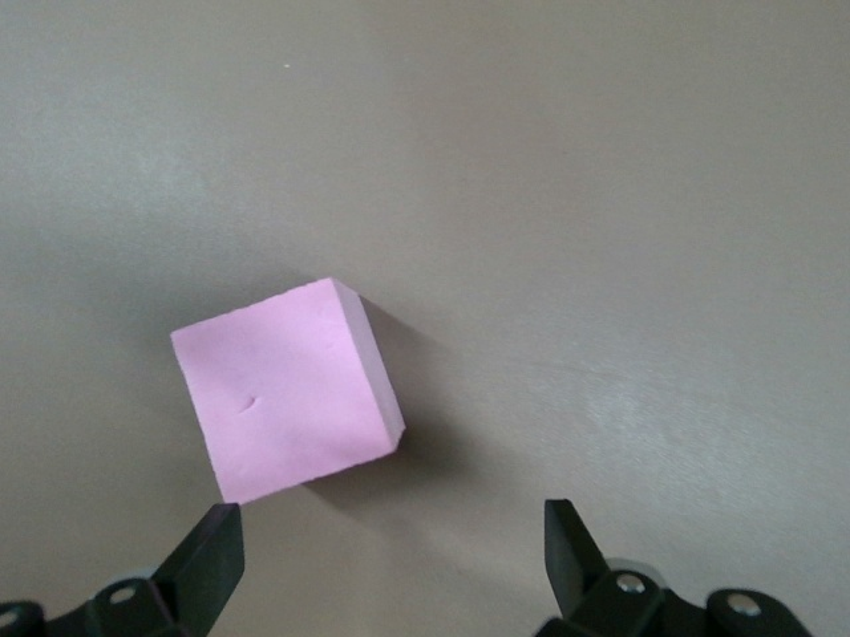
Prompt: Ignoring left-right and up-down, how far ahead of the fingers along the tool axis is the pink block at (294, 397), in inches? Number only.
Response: 0.5

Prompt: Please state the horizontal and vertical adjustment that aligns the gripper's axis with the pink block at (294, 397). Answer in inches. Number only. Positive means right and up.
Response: -1.3, 1.3

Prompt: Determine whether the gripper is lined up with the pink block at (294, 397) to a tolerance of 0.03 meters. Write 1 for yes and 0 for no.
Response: 0

